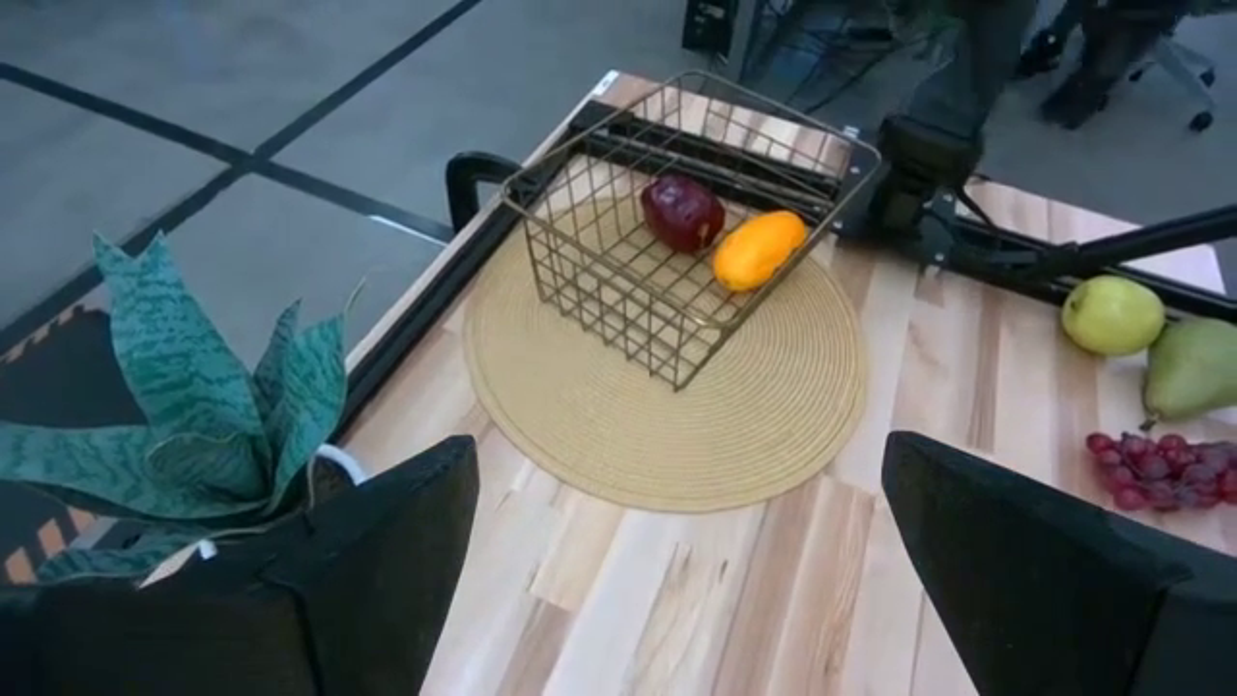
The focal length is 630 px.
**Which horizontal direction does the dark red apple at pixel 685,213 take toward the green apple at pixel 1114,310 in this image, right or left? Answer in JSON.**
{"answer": "right"}

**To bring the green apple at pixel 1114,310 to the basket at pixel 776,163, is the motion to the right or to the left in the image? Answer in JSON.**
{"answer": "left"}

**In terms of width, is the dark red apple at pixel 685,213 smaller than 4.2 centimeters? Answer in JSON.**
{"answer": false}

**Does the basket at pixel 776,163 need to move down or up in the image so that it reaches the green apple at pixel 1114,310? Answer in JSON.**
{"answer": "down"}

